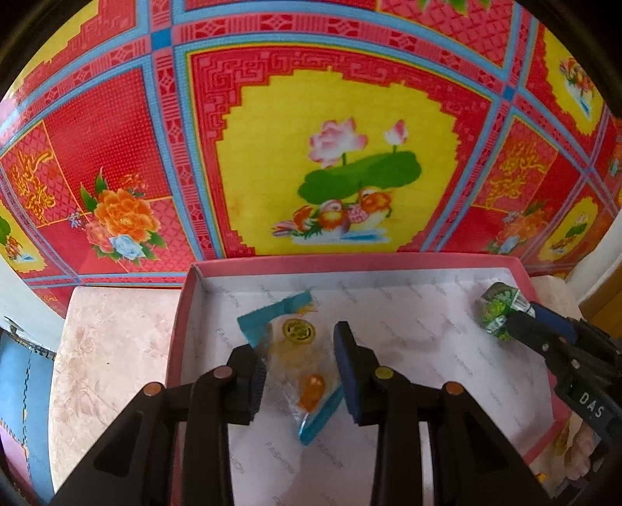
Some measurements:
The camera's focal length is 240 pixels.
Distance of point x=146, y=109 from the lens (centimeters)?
6 centimetres
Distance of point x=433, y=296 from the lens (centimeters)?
17 centimetres
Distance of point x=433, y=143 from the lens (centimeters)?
9 centimetres
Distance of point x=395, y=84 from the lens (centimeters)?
7 centimetres
